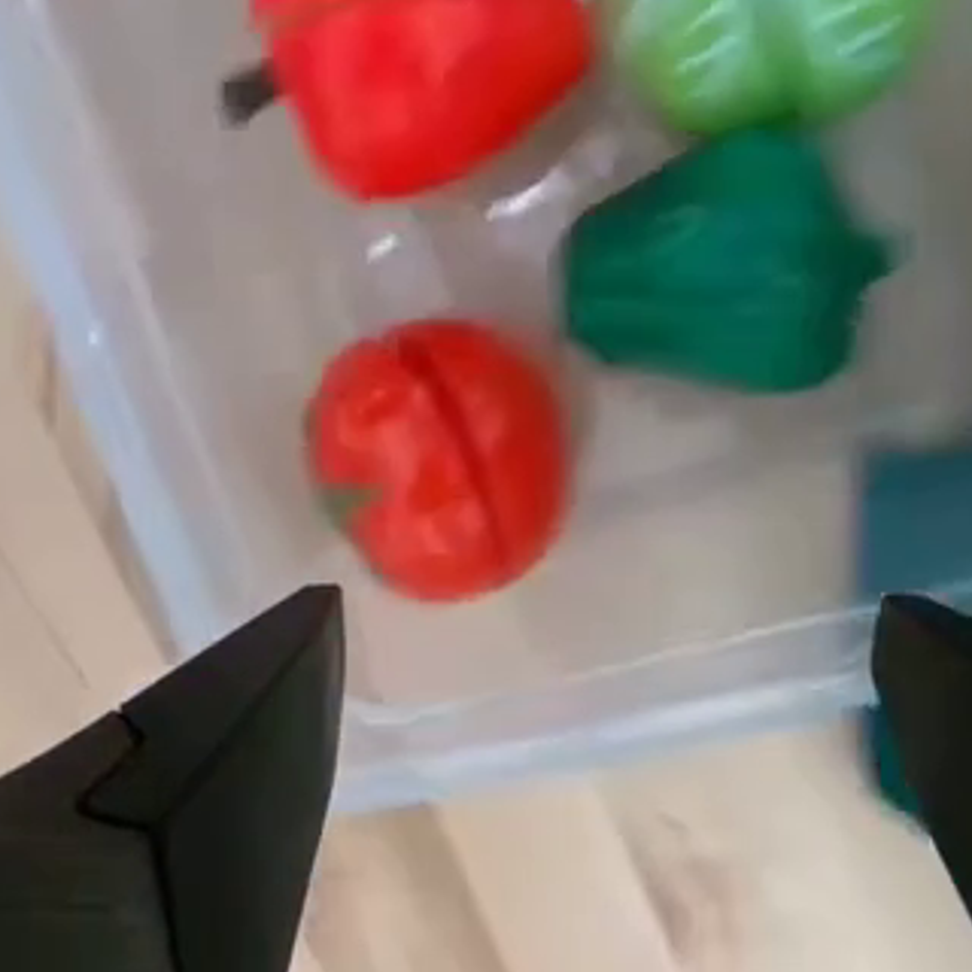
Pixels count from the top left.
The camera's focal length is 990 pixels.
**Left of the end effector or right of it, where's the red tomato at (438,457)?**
left

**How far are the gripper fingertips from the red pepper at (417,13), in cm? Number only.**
10.3

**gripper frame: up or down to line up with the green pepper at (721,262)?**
up

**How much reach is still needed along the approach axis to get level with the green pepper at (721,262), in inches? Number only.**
2.6

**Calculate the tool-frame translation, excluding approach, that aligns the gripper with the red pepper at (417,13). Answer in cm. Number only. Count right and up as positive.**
(-2.5, 6.8)

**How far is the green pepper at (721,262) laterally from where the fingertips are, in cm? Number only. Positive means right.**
2.4

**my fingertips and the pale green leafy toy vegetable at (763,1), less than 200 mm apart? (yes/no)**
yes

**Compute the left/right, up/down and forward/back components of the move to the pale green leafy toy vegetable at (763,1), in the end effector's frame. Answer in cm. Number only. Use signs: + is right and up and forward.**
(2.8, 7.0, 7.0)

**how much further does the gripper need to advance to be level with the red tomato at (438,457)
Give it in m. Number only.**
0.063

